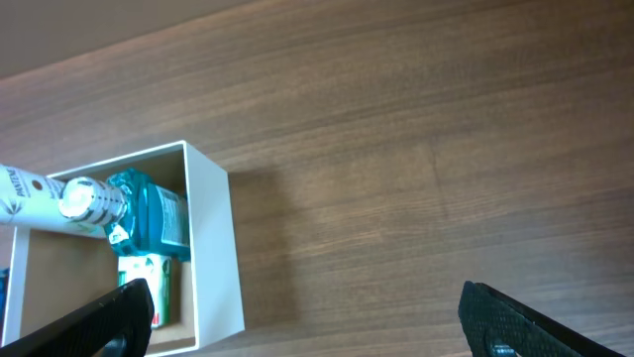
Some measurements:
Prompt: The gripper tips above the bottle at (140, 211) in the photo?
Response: No

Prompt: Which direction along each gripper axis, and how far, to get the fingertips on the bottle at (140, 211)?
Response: 14.5 cm to the left; 6.5 cm down; 15.7 cm forward

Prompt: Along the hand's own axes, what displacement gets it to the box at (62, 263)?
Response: 27.9 cm to the left; 16.1 cm down; 20.7 cm forward

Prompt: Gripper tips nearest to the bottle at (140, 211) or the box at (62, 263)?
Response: The bottle

